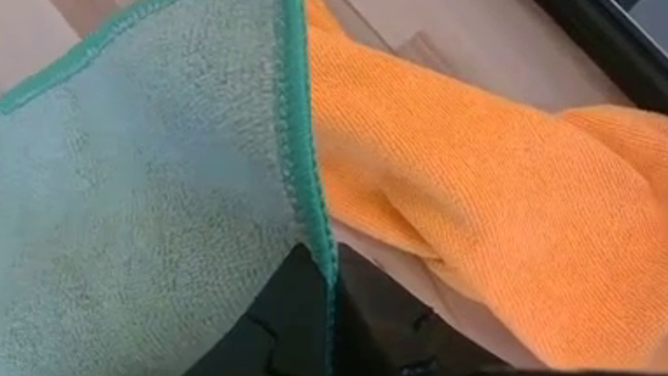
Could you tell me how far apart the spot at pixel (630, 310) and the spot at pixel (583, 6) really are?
171 mm
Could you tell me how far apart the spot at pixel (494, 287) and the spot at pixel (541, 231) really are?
32 mm
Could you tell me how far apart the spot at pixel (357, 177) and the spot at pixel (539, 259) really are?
86 mm
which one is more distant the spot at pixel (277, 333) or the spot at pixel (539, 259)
the spot at pixel (539, 259)
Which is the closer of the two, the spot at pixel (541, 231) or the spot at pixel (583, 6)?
the spot at pixel (541, 231)
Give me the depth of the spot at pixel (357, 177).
266 mm
